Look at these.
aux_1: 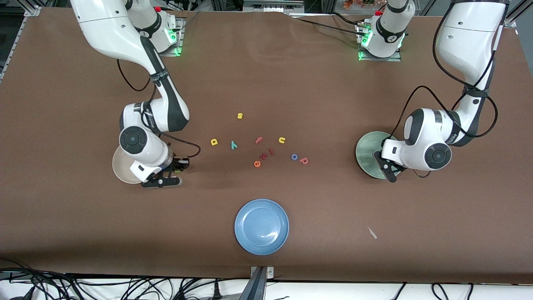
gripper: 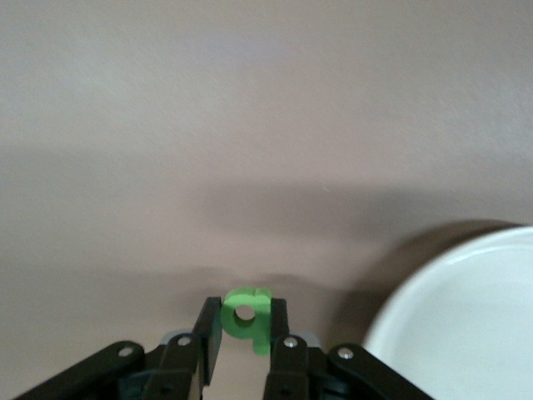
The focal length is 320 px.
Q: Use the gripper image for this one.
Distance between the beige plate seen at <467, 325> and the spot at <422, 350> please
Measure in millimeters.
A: 32mm
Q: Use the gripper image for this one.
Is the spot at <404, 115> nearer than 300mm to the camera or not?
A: yes
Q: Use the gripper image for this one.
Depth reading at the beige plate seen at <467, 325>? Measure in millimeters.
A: 200mm
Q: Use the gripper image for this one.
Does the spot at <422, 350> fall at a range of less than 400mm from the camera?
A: yes
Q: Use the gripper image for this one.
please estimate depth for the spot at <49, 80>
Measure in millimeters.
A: 181mm
